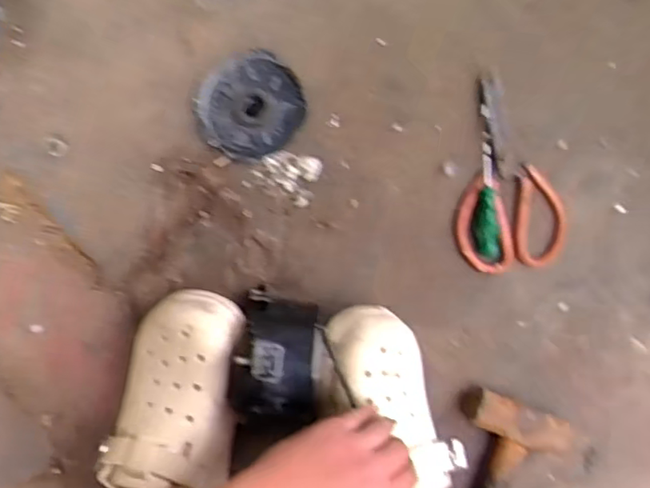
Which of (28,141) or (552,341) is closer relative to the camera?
(28,141)

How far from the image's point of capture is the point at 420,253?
58.3 centimetres

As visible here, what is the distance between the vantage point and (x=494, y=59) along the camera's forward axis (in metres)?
0.588

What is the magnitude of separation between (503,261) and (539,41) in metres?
0.229

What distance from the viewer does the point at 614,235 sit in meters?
0.638

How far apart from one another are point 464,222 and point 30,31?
454 mm

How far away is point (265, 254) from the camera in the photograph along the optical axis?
1.858 feet

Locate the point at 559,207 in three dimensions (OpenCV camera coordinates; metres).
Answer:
(0.234, -0.036, 0.577)

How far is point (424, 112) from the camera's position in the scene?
22.79 inches

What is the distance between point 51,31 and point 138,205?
7.11 inches

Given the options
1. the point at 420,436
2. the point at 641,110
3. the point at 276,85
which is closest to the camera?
the point at 420,436

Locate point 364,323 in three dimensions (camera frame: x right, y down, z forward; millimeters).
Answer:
(33, 67, 490)

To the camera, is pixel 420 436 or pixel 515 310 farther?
pixel 515 310

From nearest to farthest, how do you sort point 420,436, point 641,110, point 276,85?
point 420,436 < point 276,85 < point 641,110

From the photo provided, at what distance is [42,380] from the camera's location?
0.546 meters

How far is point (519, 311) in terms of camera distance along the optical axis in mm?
589

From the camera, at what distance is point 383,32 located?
58.1 cm

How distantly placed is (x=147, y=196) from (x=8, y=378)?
0.700ft

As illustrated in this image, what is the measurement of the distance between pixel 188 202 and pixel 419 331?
0.263 meters

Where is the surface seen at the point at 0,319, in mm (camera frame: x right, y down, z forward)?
(-304, 71, 541)

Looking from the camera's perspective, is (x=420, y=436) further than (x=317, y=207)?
No

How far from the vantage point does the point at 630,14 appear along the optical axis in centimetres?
63.6

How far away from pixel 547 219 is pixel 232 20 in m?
0.368
